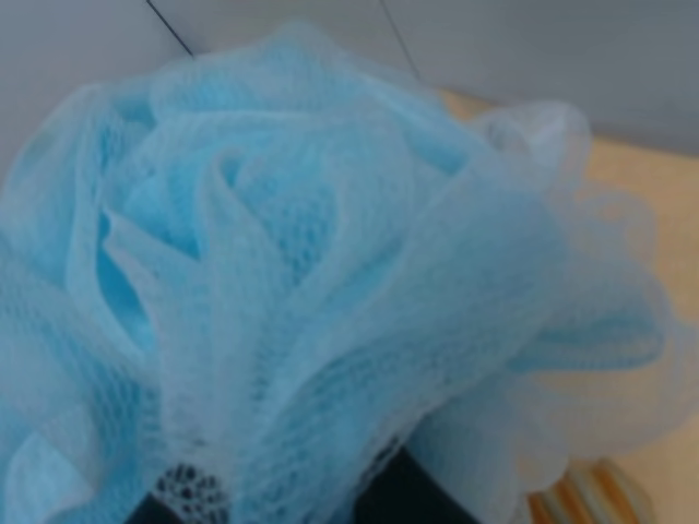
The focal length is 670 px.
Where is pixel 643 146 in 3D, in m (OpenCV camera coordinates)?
(0.205, -0.092, 0.484)

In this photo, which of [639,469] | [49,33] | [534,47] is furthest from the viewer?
[49,33]

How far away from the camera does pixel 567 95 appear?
48.9cm

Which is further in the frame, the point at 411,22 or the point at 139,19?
the point at 139,19

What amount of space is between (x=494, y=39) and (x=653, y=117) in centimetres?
12.2

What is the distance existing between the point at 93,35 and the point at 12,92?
10.3 cm

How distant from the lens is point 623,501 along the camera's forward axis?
0.35 meters

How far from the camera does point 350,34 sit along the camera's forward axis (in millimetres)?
577

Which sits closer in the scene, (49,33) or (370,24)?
(370,24)

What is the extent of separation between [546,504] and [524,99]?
0.31 m

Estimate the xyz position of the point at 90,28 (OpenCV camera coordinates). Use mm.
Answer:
(-277, -257, 704)

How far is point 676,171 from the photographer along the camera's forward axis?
45.9 centimetres

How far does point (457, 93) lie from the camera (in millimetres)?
566

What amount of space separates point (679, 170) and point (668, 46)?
94 mm

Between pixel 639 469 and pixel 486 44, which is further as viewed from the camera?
pixel 486 44

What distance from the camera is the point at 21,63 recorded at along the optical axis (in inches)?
26.19

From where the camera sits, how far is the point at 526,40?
46.0cm

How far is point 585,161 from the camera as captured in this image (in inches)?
19.14

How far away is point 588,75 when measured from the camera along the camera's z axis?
0.46 metres

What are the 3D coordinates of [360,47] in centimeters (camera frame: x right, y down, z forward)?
(0.4, -19.9, 58.5)

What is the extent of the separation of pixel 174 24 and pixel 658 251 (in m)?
0.57

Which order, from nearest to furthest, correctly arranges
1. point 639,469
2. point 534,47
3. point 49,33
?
point 639,469, point 534,47, point 49,33

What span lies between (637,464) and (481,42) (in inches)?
11.96
